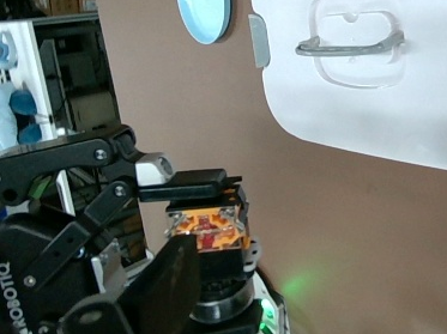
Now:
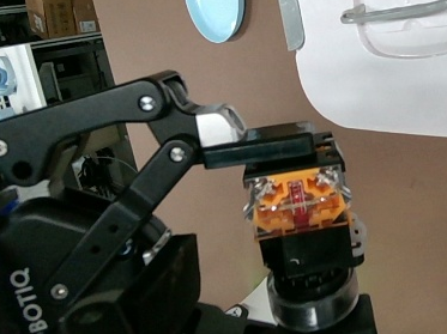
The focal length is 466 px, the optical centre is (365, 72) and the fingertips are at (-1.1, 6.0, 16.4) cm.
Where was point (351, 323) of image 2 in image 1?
[243, 318]
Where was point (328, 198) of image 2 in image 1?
[227, 228]
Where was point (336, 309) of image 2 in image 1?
[233, 307]
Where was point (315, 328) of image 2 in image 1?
[218, 320]
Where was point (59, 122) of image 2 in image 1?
[37, 164]
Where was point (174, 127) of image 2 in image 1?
[119, 170]
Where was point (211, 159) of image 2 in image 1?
[144, 196]
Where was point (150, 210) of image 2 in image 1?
[98, 227]
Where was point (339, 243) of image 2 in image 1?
[233, 261]
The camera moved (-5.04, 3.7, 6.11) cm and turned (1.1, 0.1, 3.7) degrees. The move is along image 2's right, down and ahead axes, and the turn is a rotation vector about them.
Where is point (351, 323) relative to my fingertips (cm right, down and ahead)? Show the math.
In image 1: (243, 318)
Lens distortion: small
Without the rotation = (243, 318) rotated by (-1.1, -0.1, -3.7) degrees = (257, 337)
Parallax in x = 257 − 351 = -94 px
Pixels from centre = 257 − 365 = -108 px
Depth = (focal length × move right − pixels from centre × move ahead) ÷ parallax = (466 × (-5.04) − (-108) × 6.11) ÷ (-94) = (-2348.64 − (-659.88)) ÷ (-94) = -1688.76 ÷ (-94) = 18.0 cm
Right of the camera = (x − centre x) × depth ÷ focal length = (351 − 365) × 18.0 ÷ 466 = -0.5 cm
Down from the camera = (y − centre y) × depth ÷ focal length = (323 − 72) × 18.0 ÷ 466 = 9.7 cm
From the fingertips = (right, down, depth) − fingertips = (-0.5, 9.7, 18.0) − (-1.1, 6.0, 16.4) = (0.6, 3.7, 1.6) cm
Would closing now pinch that exact spot? no
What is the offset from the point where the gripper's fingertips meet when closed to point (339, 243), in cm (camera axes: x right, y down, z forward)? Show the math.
In image 1: (233, 261)
Lens distortion: small
Without the rotation = (233, 261) rotated by (-1.1, -0.1, -3.7) degrees = (244, 280)
Parallax in x = 244 − 339 = -95 px
Pixels from centre = 244 − 365 = -121 px
Depth = (focal length × move right − pixels from centre × move ahead) ÷ parallax = (466 × (-5.04) − (-121) × 6.11) ÷ (-95) = (-2348.64 − (-739.31)) ÷ (-95) = -1609.33 ÷ (-95) = 16.9 cm
Right of the camera = (x − centre x) × depth ÷ focal length = (339 − 365) × 16.9 ÷ 466 = -0.9 cm
Down from the camera = (y − centre y) × depth ÷ focal length = (243 − 72) × 16.9 ÷ 466 = 6.2 cm
From the fingertips = (right, down, depth) − fingertips = (-0.9, 6.2, 16.9) − (-1.1, 6.0, 16.4) = (0.2, 0.2, 0.5) cm
Would closing now pinch that exact spot? yes
